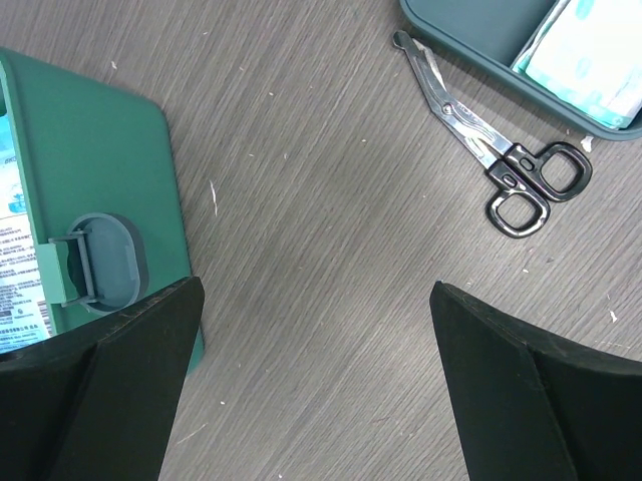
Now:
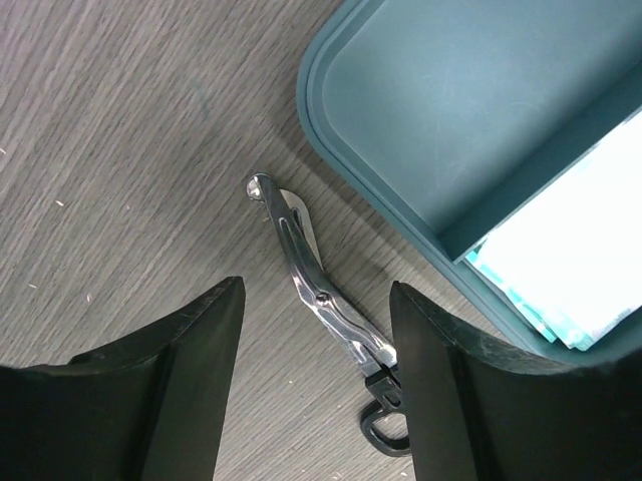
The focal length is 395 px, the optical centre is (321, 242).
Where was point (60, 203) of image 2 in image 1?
[271, 93]
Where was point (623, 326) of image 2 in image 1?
out of view
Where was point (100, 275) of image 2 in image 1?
[293, 137]
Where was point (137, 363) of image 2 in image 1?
on the gripper
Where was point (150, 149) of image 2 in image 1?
[325, 47]
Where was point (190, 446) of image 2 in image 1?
on the gripper
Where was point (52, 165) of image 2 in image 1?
[268, 70]
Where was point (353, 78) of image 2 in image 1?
out of view
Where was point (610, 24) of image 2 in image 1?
out of view
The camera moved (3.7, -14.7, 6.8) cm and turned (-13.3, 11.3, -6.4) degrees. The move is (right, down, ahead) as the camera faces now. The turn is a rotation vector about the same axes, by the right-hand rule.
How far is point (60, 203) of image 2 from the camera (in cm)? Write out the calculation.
Same point in image 1: (271, 93)
Lens distortion: small
Corrected for the turn = (271, 93) rotated by (13.3, -11.3, 6.4) degrees = (202, -45)
Parallax in y = -45 - 203 = -248 px
Pixels from centre = -45 - 242 = -287 px
Depth = (focal length × move down - pixels from centre × move ahead) / parallax = (395 × (-14.7) - (-287) × 6.8) / (-248) = (-5806.5 - (-1951.6)) / (-248) = -3854.9 / (-248) = 15.5 cm
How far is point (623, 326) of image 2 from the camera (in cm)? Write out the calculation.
Same point in image 1: out of view, so can't triangulate
Depth ≈ 14.9 cm
